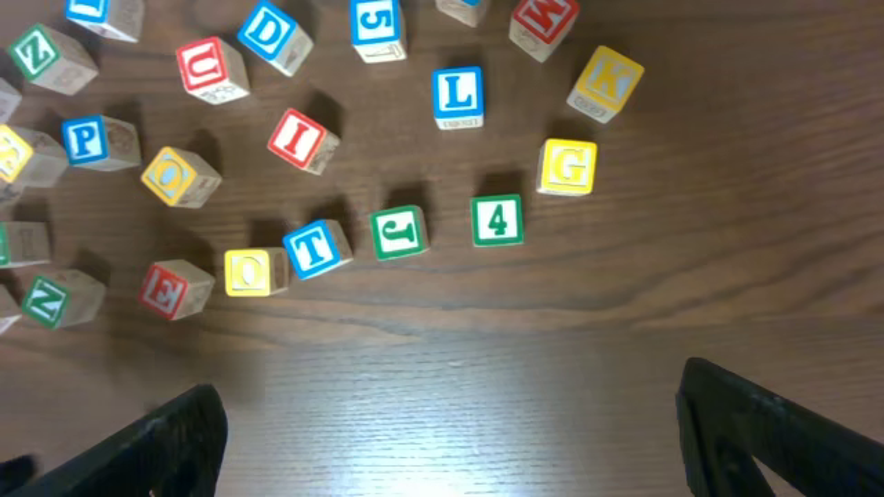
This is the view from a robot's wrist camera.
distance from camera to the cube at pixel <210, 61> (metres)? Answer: around 0.287 metres
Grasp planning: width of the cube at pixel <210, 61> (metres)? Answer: around 0.041 metres
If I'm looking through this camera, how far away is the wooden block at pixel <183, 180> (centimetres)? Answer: around 29.1 centimetres
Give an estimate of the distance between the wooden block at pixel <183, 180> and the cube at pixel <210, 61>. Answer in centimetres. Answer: around 7.9 centimetres
